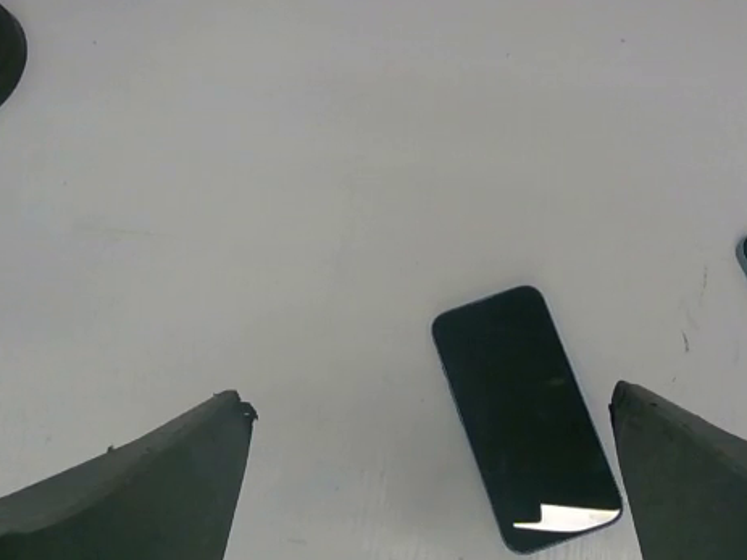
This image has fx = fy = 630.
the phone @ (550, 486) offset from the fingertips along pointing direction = 2.9 inches
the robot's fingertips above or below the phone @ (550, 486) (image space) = above
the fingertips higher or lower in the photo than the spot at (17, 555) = higher
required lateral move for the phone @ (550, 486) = right
